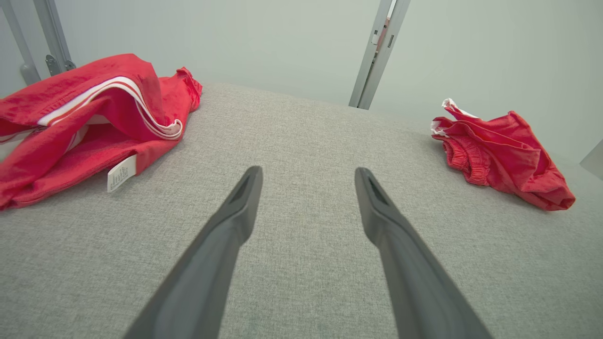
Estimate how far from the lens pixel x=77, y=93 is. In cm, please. Looks like 21.1 centimetres.
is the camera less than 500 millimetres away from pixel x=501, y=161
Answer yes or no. Yes.
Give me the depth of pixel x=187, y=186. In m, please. Close to 0.230 metres.
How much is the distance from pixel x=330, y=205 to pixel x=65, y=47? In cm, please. approx 104.1 centimetres
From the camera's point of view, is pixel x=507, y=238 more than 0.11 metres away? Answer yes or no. Yes.
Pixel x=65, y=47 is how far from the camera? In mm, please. Around 726 millimetres.
